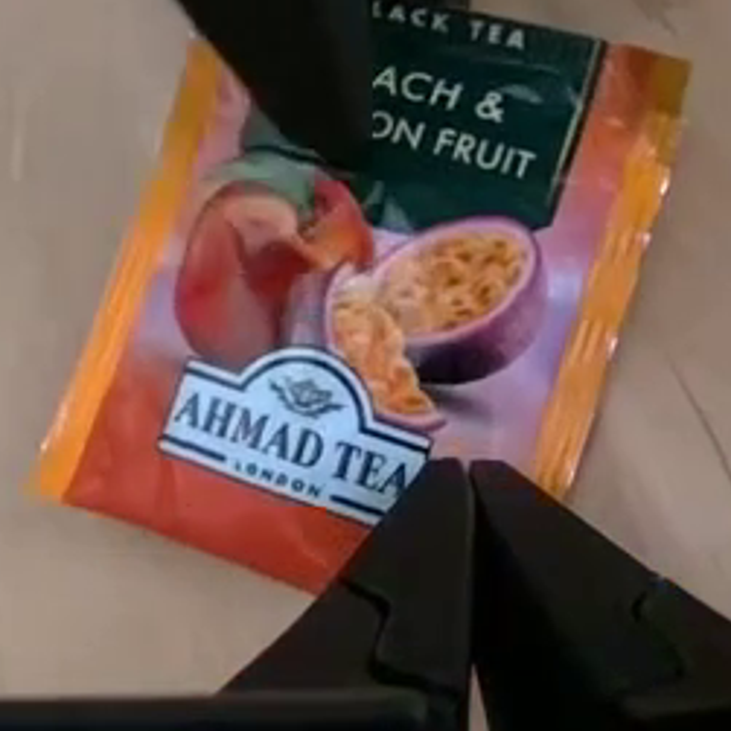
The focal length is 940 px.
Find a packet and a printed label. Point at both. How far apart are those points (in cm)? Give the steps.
Packet: at (356, 327), depth ≈ 11.5 cm
Printed label: at (272, 423), depth ≈ 11.5 cm
Gap in the image plane ≈ 1.6 cm
Depth gap = 11.5 − 11.5 = 0.0 cm
Total distance = √(gap in the image plane² + depth gap²) = √(1.6² + 0.0²) = 1.6 cm
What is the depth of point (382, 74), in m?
0.12
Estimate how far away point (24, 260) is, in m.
0.15
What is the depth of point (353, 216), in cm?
11.6
